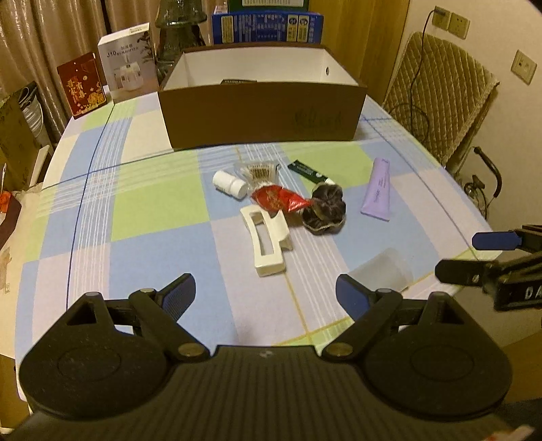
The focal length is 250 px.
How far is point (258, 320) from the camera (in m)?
0.249
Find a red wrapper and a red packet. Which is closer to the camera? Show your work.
Red wrapper: at (273, 198), depth ≈ 28.8 cm
Red packet: at (80, 78), depth ≈ 42.4 cm
Comparison: 28.8 < 42.4
Answer: red wrapper
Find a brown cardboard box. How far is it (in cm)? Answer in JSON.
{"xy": [301, 97], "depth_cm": 36.2}
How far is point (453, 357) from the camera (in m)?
0.046
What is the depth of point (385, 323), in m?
0.073
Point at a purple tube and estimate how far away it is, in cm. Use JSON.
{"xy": [377, 196], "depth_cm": 34.2}
